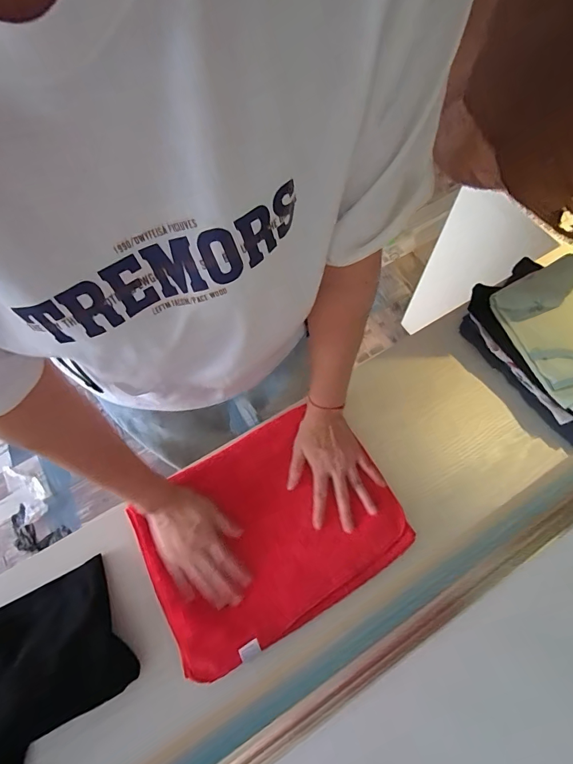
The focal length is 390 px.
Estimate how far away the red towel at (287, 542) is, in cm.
58.4
